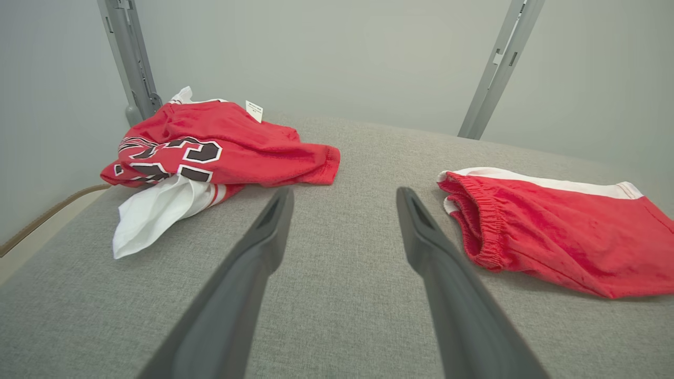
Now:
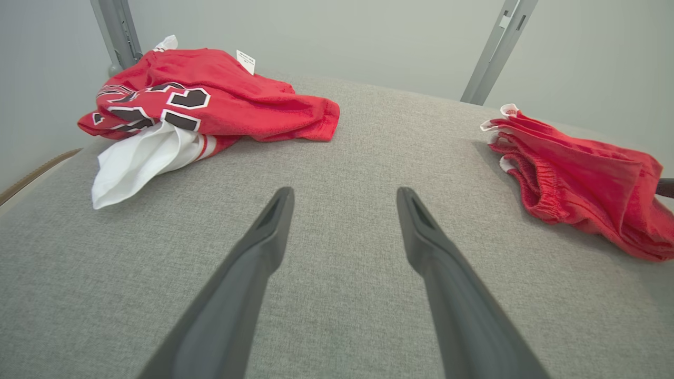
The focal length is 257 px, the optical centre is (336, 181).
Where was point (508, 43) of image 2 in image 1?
[502, 78]
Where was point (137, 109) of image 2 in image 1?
[156, 165]
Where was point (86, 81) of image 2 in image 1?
[104, 121]
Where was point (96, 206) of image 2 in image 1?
[116, 256]
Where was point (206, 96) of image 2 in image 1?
[218, 149]
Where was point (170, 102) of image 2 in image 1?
[186, 157]
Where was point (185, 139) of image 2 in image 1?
[198, 190]
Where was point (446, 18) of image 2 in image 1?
[441, 57]
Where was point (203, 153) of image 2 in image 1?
[214, 201]
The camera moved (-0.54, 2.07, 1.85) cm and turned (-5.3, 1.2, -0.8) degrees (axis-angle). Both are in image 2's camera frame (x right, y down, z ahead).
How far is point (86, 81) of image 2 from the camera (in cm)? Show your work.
Match in image 1: (104, 121)
Lens distortion: too large to triangulate
Estimated depth: about 56.1 cm
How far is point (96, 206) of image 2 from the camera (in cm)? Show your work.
Match in image 1: (116, 256)
Lens distortion: too large to triangulate
Estimated depth: about 17.6 cm
